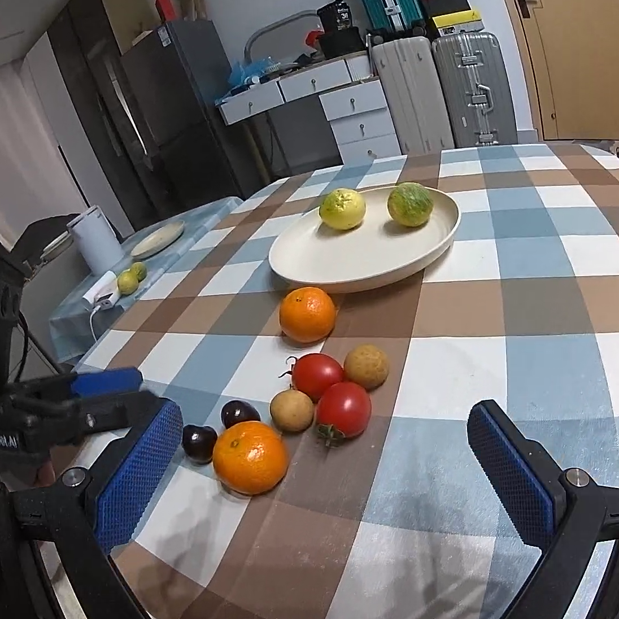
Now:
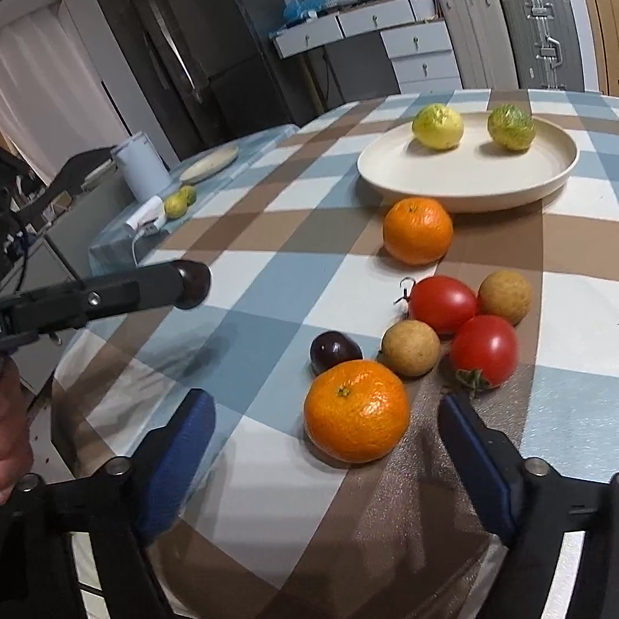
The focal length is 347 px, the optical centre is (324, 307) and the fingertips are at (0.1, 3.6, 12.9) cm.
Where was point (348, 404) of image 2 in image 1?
[236, 451]
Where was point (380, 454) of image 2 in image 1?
[267, 487]
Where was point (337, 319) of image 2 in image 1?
[245, 390]
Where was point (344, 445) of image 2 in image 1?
[237, 480]
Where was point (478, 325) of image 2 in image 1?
[335, 390]
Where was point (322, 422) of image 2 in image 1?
[221, 465]
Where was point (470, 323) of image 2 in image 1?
[330, 389]
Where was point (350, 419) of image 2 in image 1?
[237, 462]
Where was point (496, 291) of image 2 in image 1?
[353, 362]
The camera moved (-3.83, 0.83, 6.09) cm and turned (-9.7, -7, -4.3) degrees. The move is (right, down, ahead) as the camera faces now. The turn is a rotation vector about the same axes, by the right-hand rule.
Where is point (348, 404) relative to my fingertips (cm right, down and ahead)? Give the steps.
Match in image 1: (236, 451)
Lens distortion: too large to triangulate
Depth ≈ 12.1 cm
Right of the camera = (x - centre x) · depth / focal length = (348 - 324) · 12.1 / 347 = 0.8 cm
Down from the camera = (y - centre y) · depth / focal length = (404 - 307) · 12.1 / 347 = 3.4 cm
From the fingertips = (right, down, depth) - fingertips = (0.8, 3.4, 12.1) - (0.1, 3.6, 12.9) = (0.7, -0.2, -0.8) cm
Would the fingertips close on that exact spot? yes
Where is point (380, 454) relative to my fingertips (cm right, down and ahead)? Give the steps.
Match in image 1: (267, 487)
Lens distortion: too large to triangulate
Depth ≈ 12.4 cm
Right of the camera ≈ 2.1 cm
Down from the camera ≈ 5.6 cm
From the fingertips = (right, down, depth) - fingertips = (2.1, 5.6, 12.4) - (0.1, 3.6, 12.9) = (2.0, 2.0, -0.5) cm
Would the fingertips close on that exact spot? maybe
